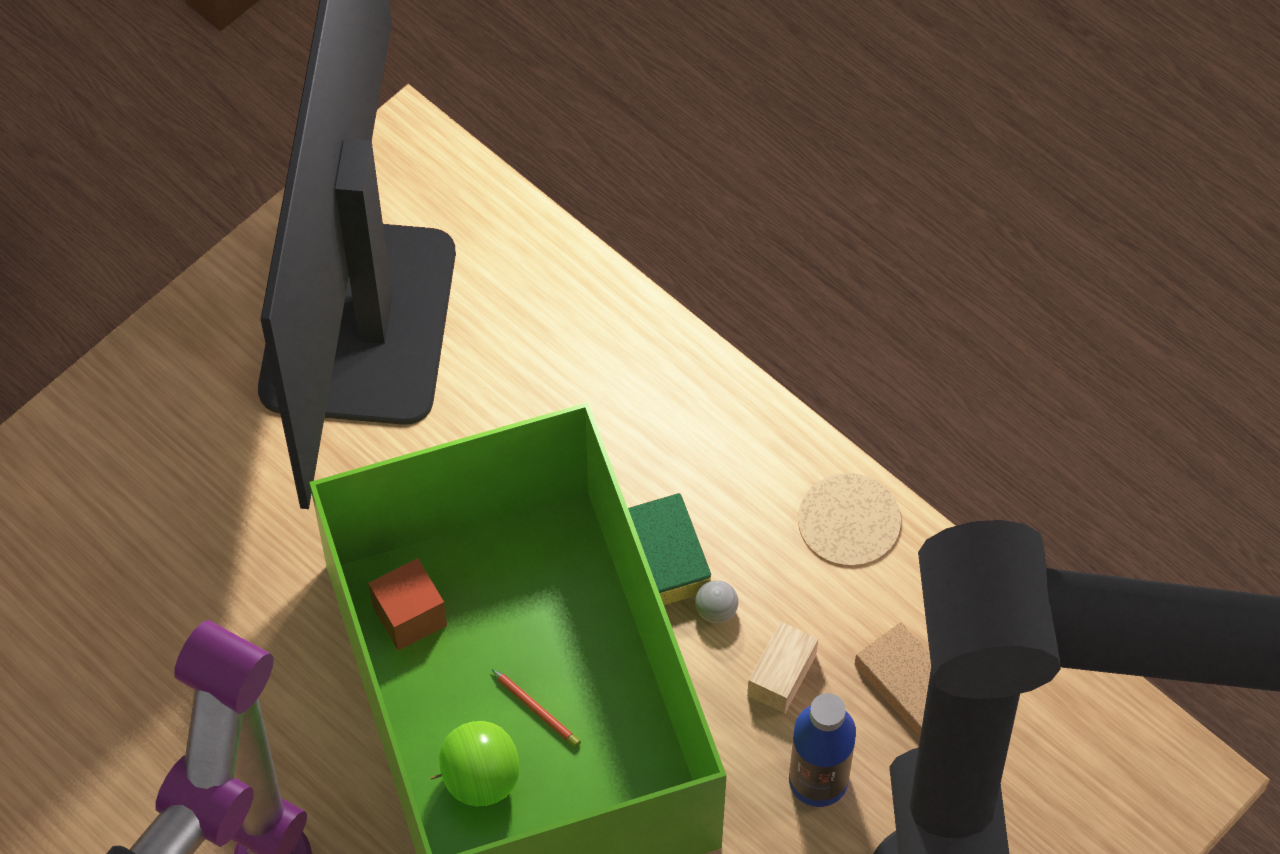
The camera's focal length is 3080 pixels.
Operator: Can you estimate how far the monitor located at (352, 247) is from the cube located at (407, 604)? Report lengths in m. Tell me briefly.
Robot: Roughly 0.33 metres.
Operator: how much further back is the block located at (782, 667) compared to the spot at pixel (1121, 632)
Report lengths in m. Answer in a sentence.
Robot: It's 0.59 metres farther away.
Operator: How far from the camera would you say the cube located at (407, 604) is? Report lengths in m. Tell me briefly.
Robot: Maybe 2.80 metres.
Operator: What's the depth to the coaster located at (849, 520)? Report lengths in m. Tell me briefly.
Robot: 2.90 metres or so.
Operator: Find the distance between the spot at pixel (243, 602) and the camera. Report lengths in m. Tell me briefly.
Robot: About 2.86 metres.
Operator: Would the monitor located at (352, 247) be more than 6 metres from the camera in this shot?
Robot: no
